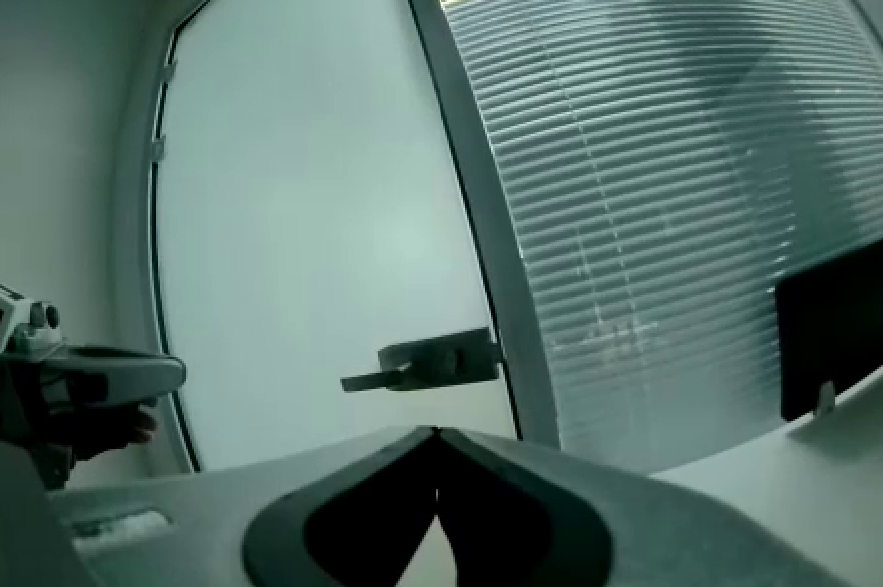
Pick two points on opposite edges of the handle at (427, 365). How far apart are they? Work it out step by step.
True size ~ 22.5 cm
Edge pixels: (340, 382), (499, 352)
Size in pixels = sqrt((499 - 340)**2 + (382 - 352)**2) = 162 px
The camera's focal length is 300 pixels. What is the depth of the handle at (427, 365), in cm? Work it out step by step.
Depth = focal length * true size / size in pixels = 300 * 22.5 / 162 = 41.7 cm
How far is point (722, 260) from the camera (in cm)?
36.1
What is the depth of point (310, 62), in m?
0.543
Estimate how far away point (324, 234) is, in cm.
51.9
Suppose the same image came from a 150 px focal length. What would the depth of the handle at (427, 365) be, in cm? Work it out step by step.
Depth = focal length * true size / size in pixels = 150 * 22.5 / 162 = 20.8 cm
